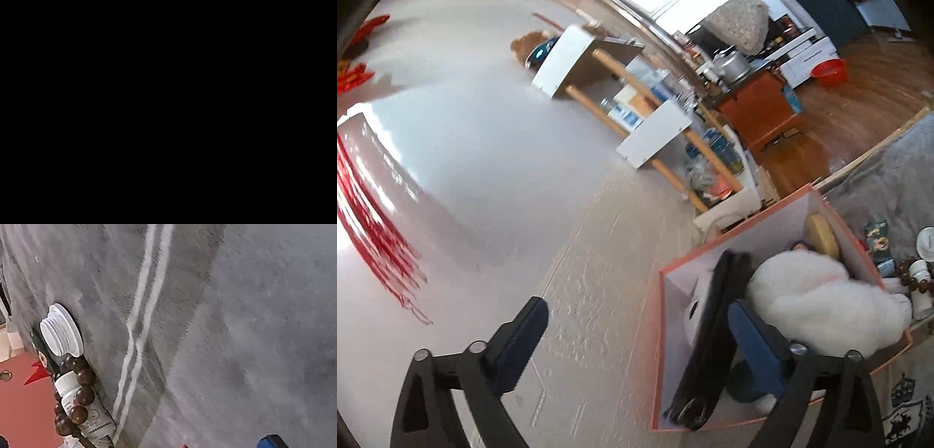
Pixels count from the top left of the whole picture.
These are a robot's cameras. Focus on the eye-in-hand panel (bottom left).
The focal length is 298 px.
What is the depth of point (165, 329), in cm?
17.0
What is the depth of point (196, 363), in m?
0.160
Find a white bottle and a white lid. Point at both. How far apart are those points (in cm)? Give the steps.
White bottle: at (93, 422), depth ≈ 30.8 cm
White lid: at (63, 334), depth ≈ 29.1 cm
Difference across the image ≈ 9.6 cm
Depth difference = 30.8 - 29.1 = 1.7 cm
Straight-line distance = √(difference across the image² + depth difference²) = √(9.6² + 1.7²) = 9.7 cm
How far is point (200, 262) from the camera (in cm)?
12.6
